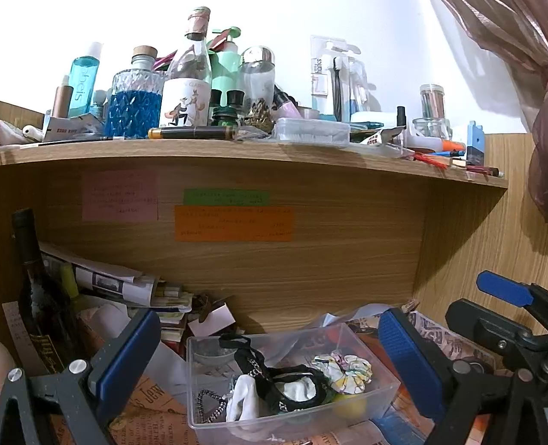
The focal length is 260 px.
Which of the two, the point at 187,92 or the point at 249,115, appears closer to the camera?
the point at 187,92

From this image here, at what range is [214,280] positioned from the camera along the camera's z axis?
0.46 metres

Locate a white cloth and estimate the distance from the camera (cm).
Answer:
(245, 401), 22.3 cm

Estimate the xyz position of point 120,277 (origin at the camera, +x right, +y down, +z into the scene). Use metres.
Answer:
(-0.196, 0.068, 0.291)

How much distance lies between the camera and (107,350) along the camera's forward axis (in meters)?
0.07

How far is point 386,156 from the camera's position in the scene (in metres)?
0.25

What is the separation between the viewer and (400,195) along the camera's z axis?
51.0cm

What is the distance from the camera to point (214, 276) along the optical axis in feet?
1.49

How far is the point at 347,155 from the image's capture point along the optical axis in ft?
0.78

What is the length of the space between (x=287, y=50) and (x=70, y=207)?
491 millimetres

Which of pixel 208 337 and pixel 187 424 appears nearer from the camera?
pixel 187 424

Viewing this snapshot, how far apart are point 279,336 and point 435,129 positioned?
435 millimetres

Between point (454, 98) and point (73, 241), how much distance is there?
83.8cm

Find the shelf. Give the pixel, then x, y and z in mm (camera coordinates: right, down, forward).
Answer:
(227, 151), at (-39, -60, 214)

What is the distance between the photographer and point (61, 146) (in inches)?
6.90

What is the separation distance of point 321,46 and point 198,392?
0.59 m

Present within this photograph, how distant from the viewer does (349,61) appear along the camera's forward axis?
15.58 inches

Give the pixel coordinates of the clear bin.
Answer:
(373, 392)

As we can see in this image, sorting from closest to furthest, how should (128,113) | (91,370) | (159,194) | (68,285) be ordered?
1. (91,370)
2. (128,113)
3. (68,285)
4. (159,194)

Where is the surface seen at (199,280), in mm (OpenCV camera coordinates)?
(-134, 102, 449)
